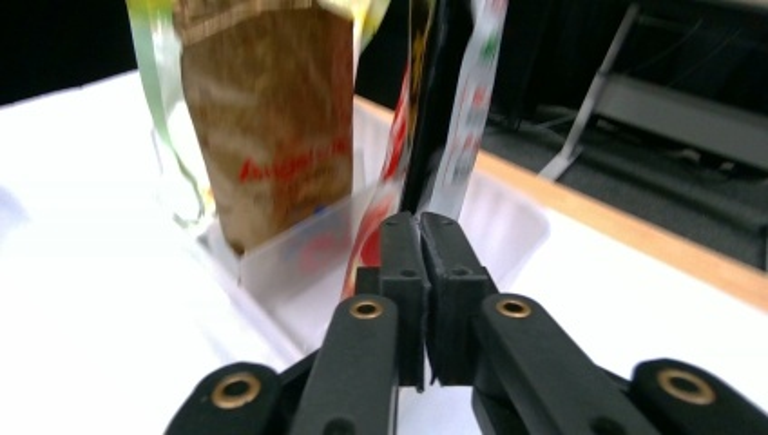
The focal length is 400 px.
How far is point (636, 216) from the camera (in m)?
1.432
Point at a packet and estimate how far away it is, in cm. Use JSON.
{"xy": [267, 48], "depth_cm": 17.5}
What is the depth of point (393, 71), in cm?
155.4
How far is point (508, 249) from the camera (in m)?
0.247
